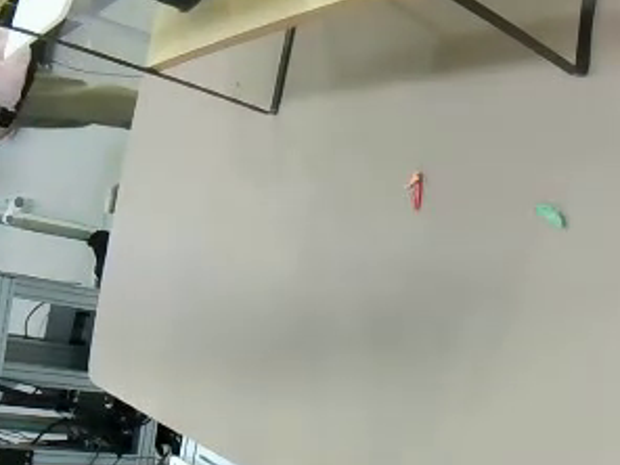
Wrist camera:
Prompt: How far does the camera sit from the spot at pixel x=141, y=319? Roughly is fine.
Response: ~101 centimetres

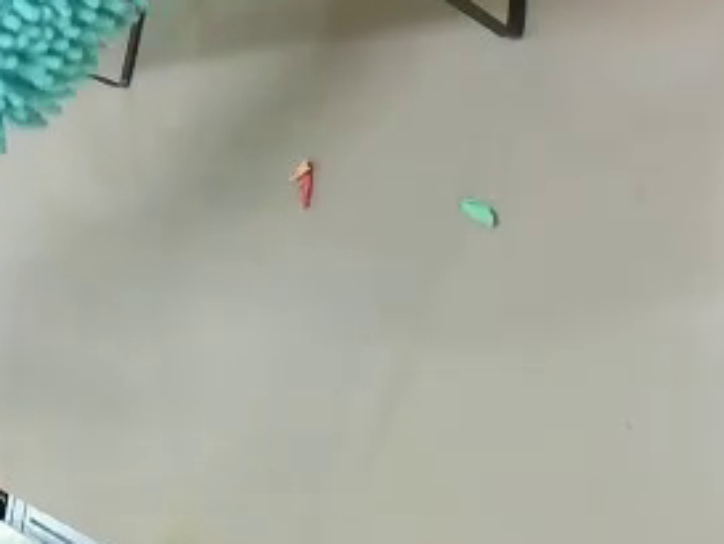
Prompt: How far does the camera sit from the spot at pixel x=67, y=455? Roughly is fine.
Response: ~77 centimetres

